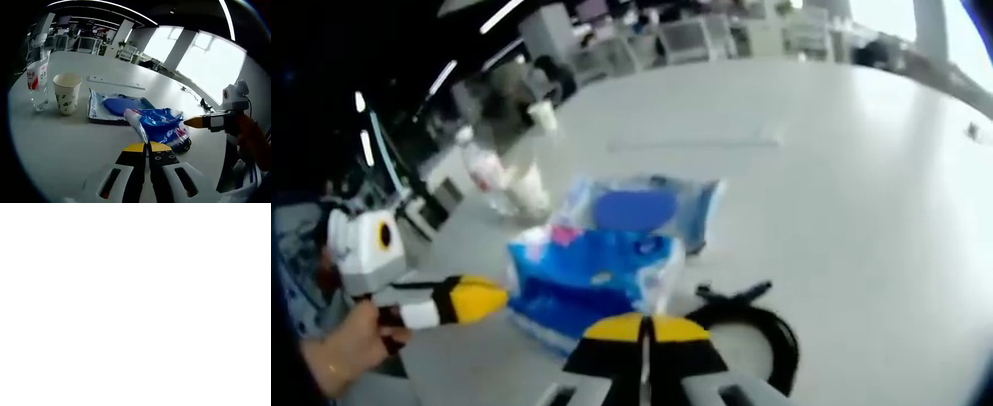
depth of the thin pale strip at (116, 83)
Answer: about 38 cm
Tell which is farther away: the spot at pixel (107, 53) or the spot at pixel (158, 52).
Answer: the spot at pixel (158, 52)
camera to the spot at pixel (72, 62) distance pls
Answer: about 36 cm
How far does the spot at pixel (116, 38) lie from the point of view of this shot?
Answer: about 391 cm
Estimate the real-world distance between the spot at pixel (107, 53) and the thin pale strip at (116, 83).
Answer: about 267 cm
